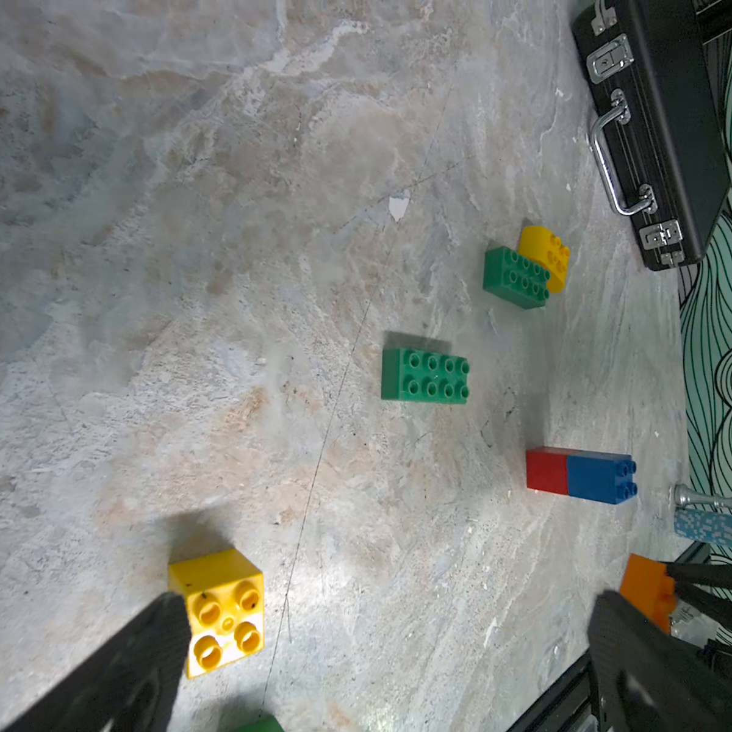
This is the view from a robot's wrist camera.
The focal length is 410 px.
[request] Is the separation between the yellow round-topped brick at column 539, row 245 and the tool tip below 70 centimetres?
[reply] Yes.
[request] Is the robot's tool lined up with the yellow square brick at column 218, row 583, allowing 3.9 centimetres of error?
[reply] No.
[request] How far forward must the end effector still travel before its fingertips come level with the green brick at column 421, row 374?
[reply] Approx. 18.1 centimetres.
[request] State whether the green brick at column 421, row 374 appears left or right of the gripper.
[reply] Right.
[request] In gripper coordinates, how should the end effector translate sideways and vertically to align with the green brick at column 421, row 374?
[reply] 2.2 centimetres right, then 3.6 centimetres down.
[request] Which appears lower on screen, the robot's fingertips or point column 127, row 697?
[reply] Point column 127, row 697.
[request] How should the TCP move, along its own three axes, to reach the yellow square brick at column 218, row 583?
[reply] 7.2 centimetres left, then 6.5 centimetres down, then 5.6 centimetres forward.
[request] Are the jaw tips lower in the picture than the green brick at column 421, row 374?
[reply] Yes.
